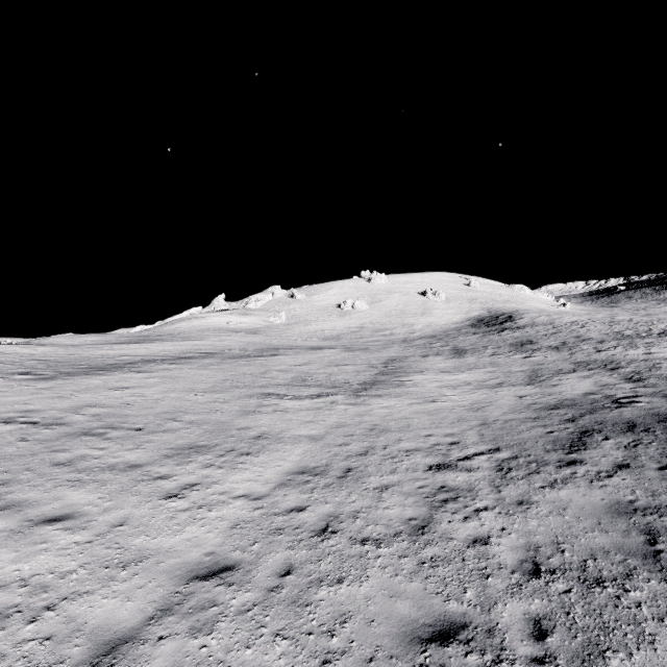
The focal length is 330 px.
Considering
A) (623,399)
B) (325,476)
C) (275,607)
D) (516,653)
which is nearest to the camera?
(516,653)

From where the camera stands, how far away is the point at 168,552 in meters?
6.74

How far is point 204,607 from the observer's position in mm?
5520

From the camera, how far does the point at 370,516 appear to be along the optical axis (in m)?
7.86

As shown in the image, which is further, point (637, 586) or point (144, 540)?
point (144, 540)

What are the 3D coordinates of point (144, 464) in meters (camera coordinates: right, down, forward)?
(-5.79, 4.00, 10.21)

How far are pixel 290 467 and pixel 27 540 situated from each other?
20.0 ft

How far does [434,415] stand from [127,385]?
16867mm

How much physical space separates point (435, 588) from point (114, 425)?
12.7 meters

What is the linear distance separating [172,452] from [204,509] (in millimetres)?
3602

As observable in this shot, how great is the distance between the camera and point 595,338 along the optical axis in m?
33.4

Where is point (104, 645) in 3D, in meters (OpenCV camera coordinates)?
(-3.36, 4.58, 4.89)

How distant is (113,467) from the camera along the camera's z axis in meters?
9.94

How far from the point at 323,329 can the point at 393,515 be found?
194 feet

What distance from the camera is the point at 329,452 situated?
1145 cm

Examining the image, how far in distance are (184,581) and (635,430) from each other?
1468cm

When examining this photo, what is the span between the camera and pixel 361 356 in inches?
1326

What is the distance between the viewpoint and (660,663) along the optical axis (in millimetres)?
4371

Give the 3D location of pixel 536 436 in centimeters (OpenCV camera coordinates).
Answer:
(740, 375, 1217)

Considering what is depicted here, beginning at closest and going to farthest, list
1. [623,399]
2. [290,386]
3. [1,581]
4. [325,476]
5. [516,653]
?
[516,653] → [1,581] → [325,476] → [623,399] → [290,386]

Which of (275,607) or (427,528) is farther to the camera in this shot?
(427,528)

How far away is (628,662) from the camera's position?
4.41 m

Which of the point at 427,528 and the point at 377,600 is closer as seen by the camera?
the point at 377,600
